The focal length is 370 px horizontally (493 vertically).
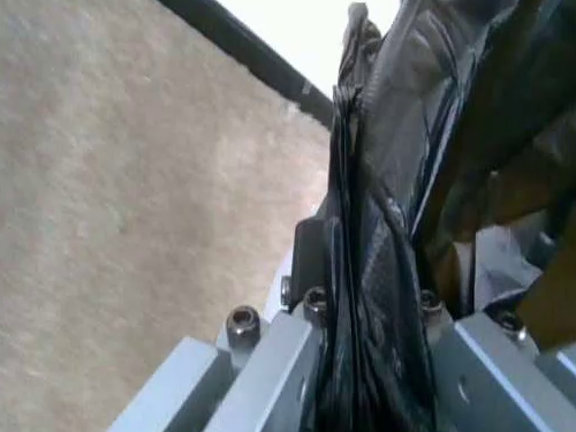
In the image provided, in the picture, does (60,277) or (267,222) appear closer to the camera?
(60,277)

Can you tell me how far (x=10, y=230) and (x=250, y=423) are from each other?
14.86 inches

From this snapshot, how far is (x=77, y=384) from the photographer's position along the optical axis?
379mm

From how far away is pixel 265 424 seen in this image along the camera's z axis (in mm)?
64

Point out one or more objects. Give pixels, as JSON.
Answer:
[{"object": "gathered film", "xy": [370, 313]}]

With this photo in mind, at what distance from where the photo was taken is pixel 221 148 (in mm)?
516

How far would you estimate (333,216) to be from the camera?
108mm

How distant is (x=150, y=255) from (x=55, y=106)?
0.147 meters

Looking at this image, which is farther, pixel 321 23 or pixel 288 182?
pixel 288 182

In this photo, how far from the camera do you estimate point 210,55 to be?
0.515m

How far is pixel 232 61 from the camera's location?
0.539 m

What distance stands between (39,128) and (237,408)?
1.296 ft

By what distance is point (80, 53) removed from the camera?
1.332 ft

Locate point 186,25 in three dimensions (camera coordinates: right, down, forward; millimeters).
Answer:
(-132, -187, 495)

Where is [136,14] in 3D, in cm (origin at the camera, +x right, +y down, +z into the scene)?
(-17.9, -17.9, 45.2)

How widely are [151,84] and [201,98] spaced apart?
0.065 meters

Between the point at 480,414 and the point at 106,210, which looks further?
the point at 106,210

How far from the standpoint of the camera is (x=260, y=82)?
1.878 feet
